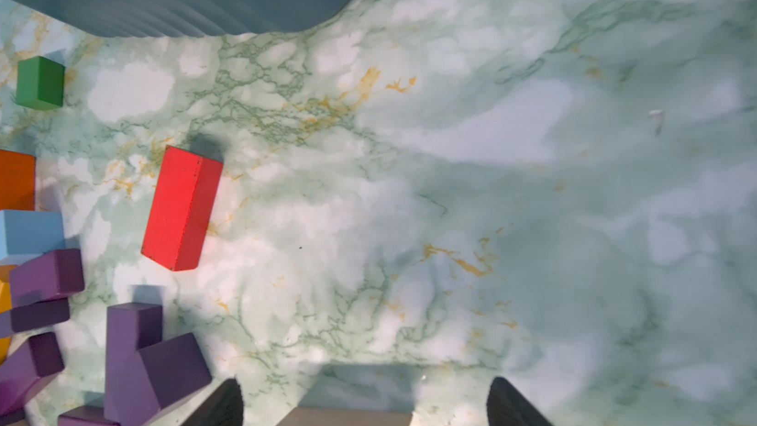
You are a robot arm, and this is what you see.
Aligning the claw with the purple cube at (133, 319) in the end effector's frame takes 5.0 inches left and 1.4 inches down.
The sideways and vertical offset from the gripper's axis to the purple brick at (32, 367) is 8.6 inches left and 3.4 inches down.
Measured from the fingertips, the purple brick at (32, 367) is 9.7 inches away.
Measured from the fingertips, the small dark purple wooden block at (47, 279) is 9.1 inches away.
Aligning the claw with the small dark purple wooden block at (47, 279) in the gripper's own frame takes 8.1 inches left and 1.4 inches down.
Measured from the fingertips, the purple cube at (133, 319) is 5.9 inches away.
